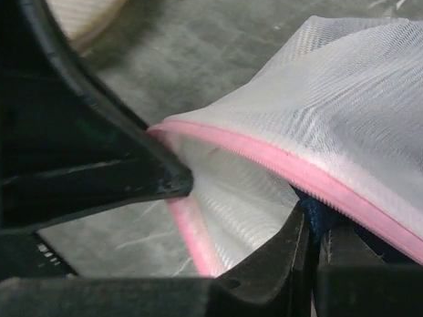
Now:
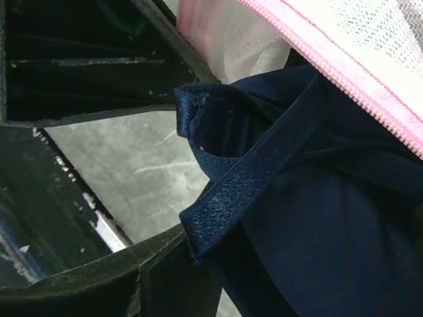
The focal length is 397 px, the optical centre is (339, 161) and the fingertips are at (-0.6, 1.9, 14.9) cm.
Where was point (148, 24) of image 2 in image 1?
[120, 132]
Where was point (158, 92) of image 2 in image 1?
[133, 187]
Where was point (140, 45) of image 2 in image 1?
[115, 150]
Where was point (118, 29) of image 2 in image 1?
[94, 140]
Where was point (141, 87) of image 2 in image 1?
[117, 184]
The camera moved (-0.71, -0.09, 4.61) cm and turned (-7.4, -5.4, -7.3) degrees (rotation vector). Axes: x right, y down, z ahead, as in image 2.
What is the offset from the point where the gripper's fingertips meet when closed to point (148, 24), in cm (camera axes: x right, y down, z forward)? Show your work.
Same point in image 1: (120, 132)
Lens distortion: small
Corrected for the turn = (120, 132) rotated by (7.4, 5.4, 7.3) degrees = (171, 57)
Disparity in y = 57 - 24 = 33 px
Pixels from centre = 57 - 161 = -104 px
Depth = (focal length * move down - pixels from centre * move ahead) / disparity = (397 * (-0.09) - (-104) * 4.61) / 33 = (-35.73 - (-479.44)) / 33 = 443.71 / 33 = 13.4 cm
Right of the camera = (x - centre x) * depth / focal length = (148 - 339) * 13.4 / 397 = -6.4 cm
Down from the camera = (y - centre y) * depth / focal length = (24 - 161) * 13.4 / 397 = -4.6 cm
From the fingertips = (right, down, depth) - fingertips = (-6.4, -4.6, 13.4) - (-0.6, 1.9, 14.9) = (-5.8, -6.5, -1.5) cm
Between the fingers? no
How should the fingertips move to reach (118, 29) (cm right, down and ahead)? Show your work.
Same point in image 1: (94, 140)
Lens distortion: small
Corrected for the turn = (94, 140) rotated by (7.4, 5.4, 7.3) degrees = (146, 63)
Disparity in y = 63 - 29 = 34 px
Pixels from centre = 63 - 161 = -98 px
Depth = (focal length * move down - pixels from centre * move ahead) / disparity = (397 * (-0.09) - (-98) * 4.61) / 34 = (-35.73 - (-451.78)) / 34 = 416.05 / 34 = 12.2 cm
Right of the camera = (x - centre x) * depth / focal length = (118 - 339) * 12.2 / 397 = -6.8 cm
Down from the camera = (y - centre y) * depth / focal length = (29 - 161) * 12.2 / 397 = -4.1 cm
From the fingertips = (right, down, depth) - fingertips = (-6.8, -4.1, 12.2) - (-0.6, 1.9, 14.9) = (-6.2, -6.0, -2.7) cm
Between the fingers? no
